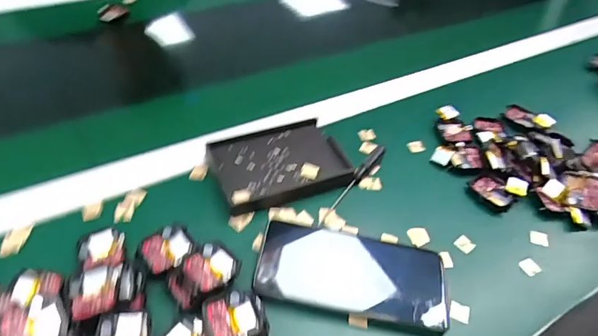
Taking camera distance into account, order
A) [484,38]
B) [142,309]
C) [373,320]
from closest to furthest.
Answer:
[142,309] → [373,320] → [484,38]

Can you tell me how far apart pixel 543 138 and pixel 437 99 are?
5.53 inches

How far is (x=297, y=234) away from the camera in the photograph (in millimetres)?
405

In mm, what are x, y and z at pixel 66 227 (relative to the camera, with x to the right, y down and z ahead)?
(-215, 55, 389)

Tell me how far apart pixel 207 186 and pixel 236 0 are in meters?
0.608

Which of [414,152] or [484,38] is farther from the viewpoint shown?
[484,38]

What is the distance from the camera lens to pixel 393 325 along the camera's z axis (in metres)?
0.358

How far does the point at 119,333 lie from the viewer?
0.995ft

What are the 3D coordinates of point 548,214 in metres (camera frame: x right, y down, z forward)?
(0.258, 0.049, 0.458)

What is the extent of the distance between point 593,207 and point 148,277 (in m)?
0.445

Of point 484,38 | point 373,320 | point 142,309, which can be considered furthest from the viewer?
point 484,38

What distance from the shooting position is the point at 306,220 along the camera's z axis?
0.426 m

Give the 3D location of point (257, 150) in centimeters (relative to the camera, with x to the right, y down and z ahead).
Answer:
(-4.5, -1.9, 46.5)

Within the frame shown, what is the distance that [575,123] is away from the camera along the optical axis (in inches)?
24.74

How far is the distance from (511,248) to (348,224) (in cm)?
16.0

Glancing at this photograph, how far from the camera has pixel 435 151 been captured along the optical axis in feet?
1.633

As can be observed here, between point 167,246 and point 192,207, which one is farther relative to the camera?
point 192,207

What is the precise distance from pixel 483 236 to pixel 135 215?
0.340 metres

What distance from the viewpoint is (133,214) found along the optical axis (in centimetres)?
40.3

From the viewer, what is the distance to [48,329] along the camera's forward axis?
0.299m

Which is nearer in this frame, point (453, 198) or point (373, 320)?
point (373, 320)

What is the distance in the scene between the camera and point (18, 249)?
0.364 meters

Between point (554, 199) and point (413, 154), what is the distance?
0.151 metres
